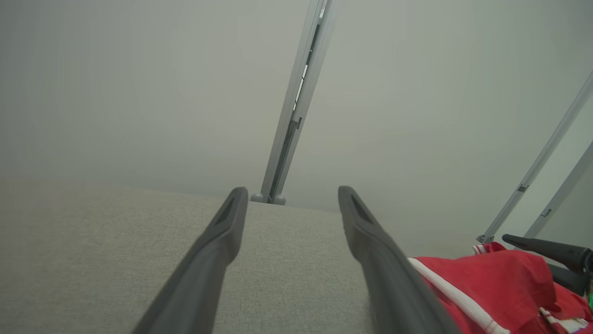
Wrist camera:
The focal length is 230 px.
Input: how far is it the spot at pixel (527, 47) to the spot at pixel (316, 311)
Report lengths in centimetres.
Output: 101.4 cm
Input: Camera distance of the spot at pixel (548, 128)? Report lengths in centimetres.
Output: 82.7 cm
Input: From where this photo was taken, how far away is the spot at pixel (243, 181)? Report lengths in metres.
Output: 0.690 m
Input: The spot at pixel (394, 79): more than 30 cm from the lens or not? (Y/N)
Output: Y
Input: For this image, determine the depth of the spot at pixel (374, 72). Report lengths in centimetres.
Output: 63.7 cm
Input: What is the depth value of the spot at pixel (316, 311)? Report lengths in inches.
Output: 9.3 in
